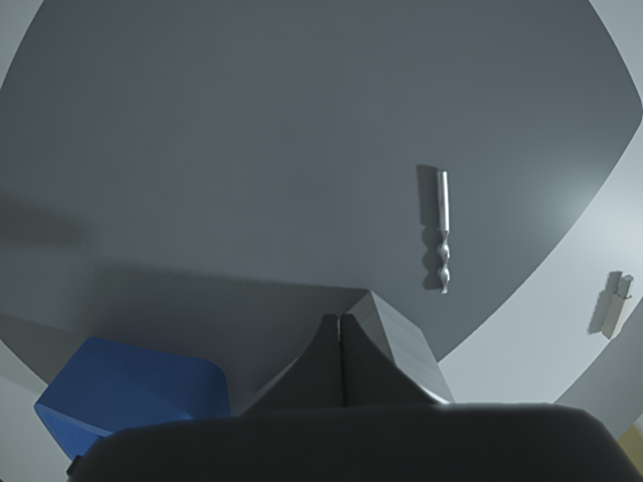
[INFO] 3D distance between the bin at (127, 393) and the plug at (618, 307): 13.1 inches.
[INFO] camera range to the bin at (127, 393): 5.0 inches.
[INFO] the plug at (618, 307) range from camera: 6.2 inches.
